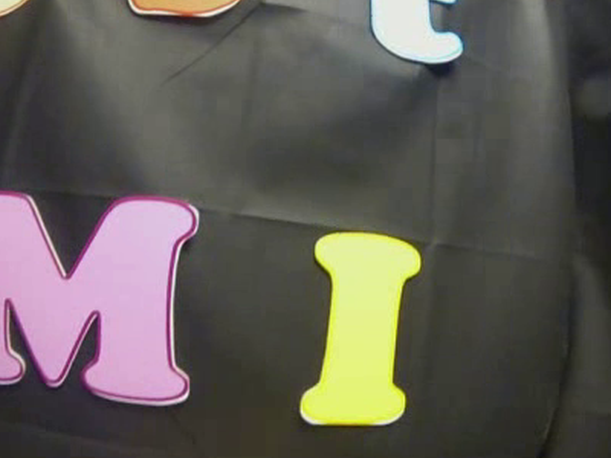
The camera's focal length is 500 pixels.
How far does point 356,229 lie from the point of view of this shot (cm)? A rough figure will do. roughly 78 cm
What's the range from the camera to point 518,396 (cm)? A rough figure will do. roughly 80 cm
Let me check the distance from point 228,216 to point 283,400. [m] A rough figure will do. roughly 0.33 m
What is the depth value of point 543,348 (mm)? roughly 833 mm
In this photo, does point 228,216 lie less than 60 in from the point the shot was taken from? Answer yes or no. yes
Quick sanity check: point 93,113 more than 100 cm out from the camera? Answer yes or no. no
